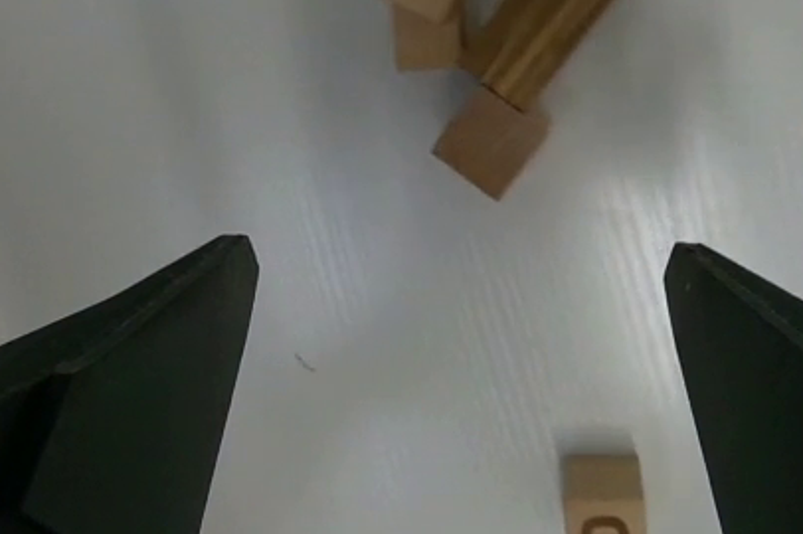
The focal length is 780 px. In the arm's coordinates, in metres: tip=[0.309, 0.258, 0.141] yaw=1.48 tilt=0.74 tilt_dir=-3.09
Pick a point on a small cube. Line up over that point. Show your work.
Small cube: at (491, 145)
Where the gripper would land: (500, 174)
Offset right in the picture ≈ -0.003 m
Offset up in the picture ≈ 0.010 m
Picture right, in the arm's axes = (cos(yaw), sin(yaw)) = (cos(1.48), sin(1.48)) = (0.091, 0.996)
Picture up, in the arm's axes = (-sin(yaw), cos(yaw)) = (-0.996, 0.091)
Move = offset right × picture right + offset up × picture up = -0.003 × (0.091, 0.996) + 0.010 × (-0.996, 0.091) = (-0.010, -0.002) m
New position = tip + move = (0.309, 0.258) + (-0.010, -0.002) = (0.299, 0.256) m
Length of the move = √((-0.010)² + (-0.002)²) = 0.010 m
Lined up to begin with (within 0.02 m)? 0.010 < 0.02, so yes
